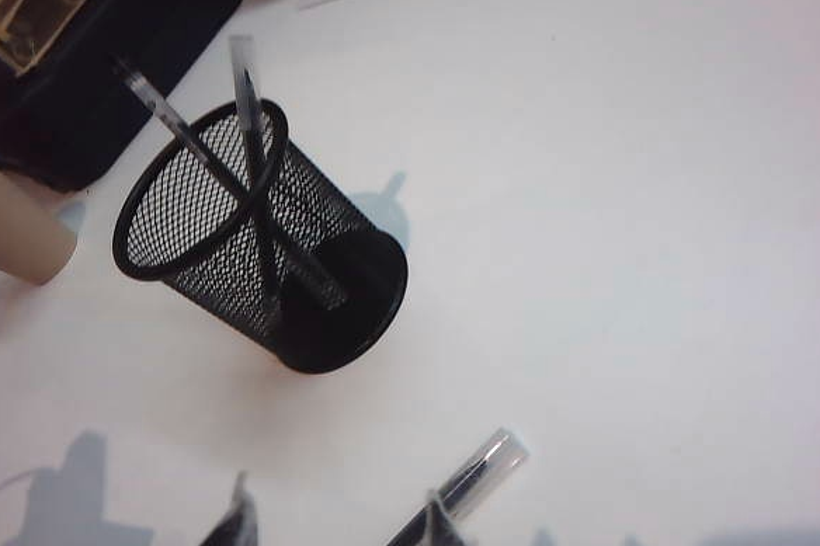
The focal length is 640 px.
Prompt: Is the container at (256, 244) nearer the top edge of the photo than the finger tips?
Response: Yes.

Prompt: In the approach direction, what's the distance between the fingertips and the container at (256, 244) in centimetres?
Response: Roughly 14.6 cm.

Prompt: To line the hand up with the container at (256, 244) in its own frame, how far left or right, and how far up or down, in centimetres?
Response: It's 4.8 cm left and 3.9 cm down in the gripper's frame.

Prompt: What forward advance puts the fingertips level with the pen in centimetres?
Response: About 8.9 cm, forward only.

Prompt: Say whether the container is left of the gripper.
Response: Yes

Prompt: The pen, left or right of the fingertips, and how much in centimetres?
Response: 3.0 cm right, more or less.

